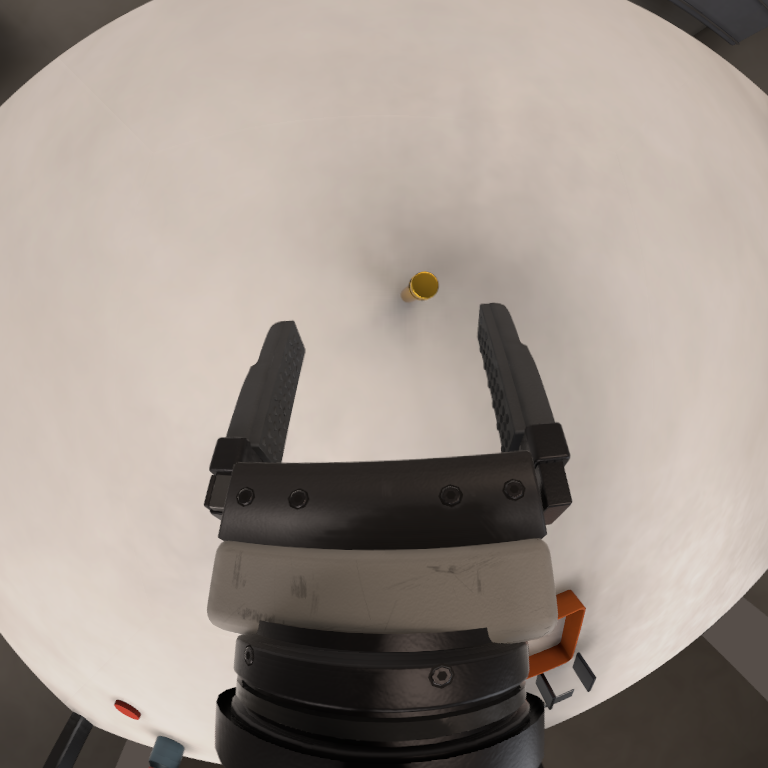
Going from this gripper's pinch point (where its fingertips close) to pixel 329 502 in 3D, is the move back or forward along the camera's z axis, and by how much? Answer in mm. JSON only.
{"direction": "back", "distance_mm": 62}

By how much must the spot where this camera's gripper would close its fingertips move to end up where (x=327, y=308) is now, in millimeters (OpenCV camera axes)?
(-37, -26, 82)

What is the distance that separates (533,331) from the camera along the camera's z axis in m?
0.22

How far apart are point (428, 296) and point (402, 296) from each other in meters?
0.05

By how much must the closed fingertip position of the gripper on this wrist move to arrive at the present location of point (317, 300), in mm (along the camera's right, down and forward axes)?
(-43, -31, 80)

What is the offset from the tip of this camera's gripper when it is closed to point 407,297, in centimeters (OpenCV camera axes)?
(1.2, -2.8, 6.3)

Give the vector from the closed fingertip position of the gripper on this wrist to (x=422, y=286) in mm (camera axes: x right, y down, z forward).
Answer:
(17, -25, 30)

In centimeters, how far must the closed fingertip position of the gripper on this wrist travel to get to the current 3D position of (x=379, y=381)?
9.4

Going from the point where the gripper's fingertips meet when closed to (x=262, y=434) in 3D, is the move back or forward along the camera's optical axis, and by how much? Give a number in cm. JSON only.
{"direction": "back", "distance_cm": 3.5}

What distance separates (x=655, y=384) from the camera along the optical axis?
0.24 metres

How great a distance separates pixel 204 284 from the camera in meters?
0.20

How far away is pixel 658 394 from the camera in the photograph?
0.24 metres

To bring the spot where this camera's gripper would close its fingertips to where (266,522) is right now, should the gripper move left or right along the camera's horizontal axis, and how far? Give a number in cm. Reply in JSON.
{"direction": "left", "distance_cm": 2.6}

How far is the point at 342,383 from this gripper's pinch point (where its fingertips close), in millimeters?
97

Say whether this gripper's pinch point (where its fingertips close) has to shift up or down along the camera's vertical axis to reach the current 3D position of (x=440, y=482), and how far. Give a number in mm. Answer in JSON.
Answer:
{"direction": "down", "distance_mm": 42}

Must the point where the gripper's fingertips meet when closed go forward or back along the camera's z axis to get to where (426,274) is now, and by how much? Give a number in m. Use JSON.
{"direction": "forward", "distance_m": 0.029}

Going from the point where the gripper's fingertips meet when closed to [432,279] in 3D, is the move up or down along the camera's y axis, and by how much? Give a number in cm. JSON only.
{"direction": "up", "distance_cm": 2.9}

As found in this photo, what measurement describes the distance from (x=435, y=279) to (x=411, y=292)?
0.046 feet

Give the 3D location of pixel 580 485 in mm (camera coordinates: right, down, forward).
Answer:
(167, 86, 250)
